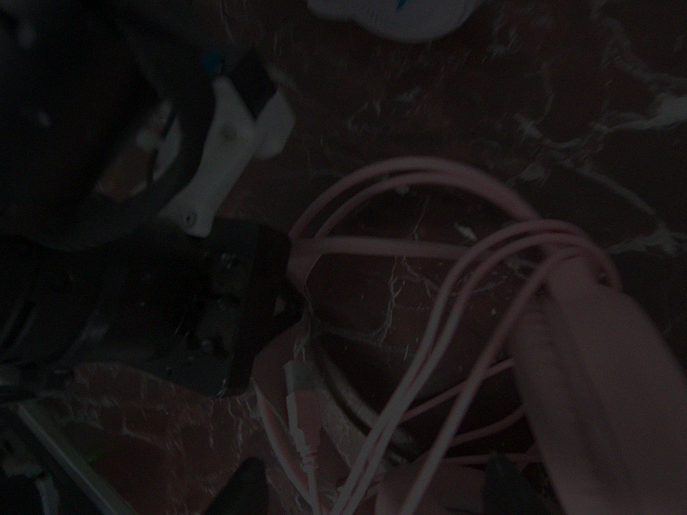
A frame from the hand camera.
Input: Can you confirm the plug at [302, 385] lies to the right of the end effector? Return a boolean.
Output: false
